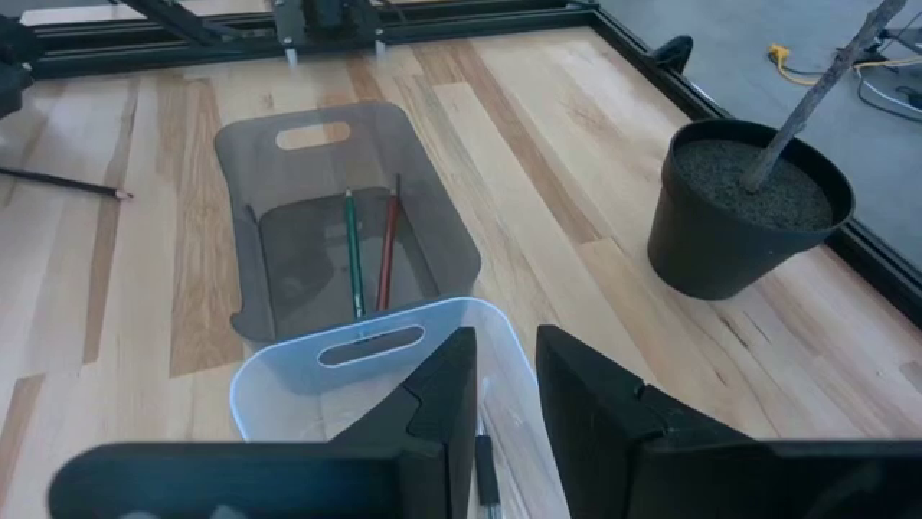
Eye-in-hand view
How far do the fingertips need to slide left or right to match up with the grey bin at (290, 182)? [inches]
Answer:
It comes to 6.1 in to the left.
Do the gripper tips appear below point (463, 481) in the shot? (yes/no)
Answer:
No.
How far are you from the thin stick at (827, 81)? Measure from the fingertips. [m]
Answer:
Roughly 0.287 m.
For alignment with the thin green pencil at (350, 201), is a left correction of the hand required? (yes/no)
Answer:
Yes
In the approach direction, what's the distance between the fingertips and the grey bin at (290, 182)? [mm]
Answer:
Approx. 292 mm.
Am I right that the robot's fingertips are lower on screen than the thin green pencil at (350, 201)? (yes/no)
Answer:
Yes.
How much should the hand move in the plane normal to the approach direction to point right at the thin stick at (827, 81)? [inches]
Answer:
In gripper coordinates, pointing the fingers straight at the thin stick at (827, 81) calls for a shift of 8.0 in to the right and 2.3 in up.
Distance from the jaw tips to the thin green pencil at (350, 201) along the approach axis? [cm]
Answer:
30.4 cm.
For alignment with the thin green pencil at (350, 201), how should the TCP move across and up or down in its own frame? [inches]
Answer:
You'd move 4.3 in to the left and 1.5 in down.
